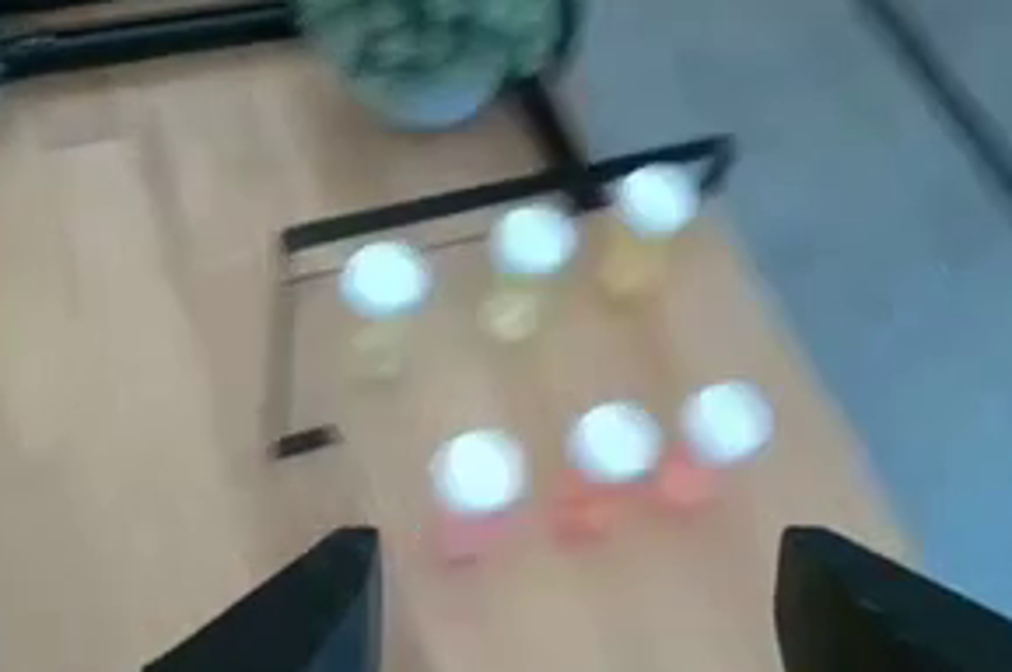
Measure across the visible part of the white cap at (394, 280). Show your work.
Actual size ≈ 3.1 cm
Opposite edges: (341, 280), (428, 280)
Apparent size = 428 − 341 = 87 px
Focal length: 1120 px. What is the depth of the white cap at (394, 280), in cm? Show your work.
Distance from the camera = focal length × actual size / apparent size = 1120 × 3.1 / 87 = 39.9 cm
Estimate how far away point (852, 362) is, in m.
1.681
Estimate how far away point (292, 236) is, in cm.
42.9
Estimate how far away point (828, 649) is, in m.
0.091
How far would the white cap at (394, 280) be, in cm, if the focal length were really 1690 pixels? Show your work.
Distance from the camera = focal length × actual size / apparent size = 1690 × 3.1 / 87 = 60.2 cm
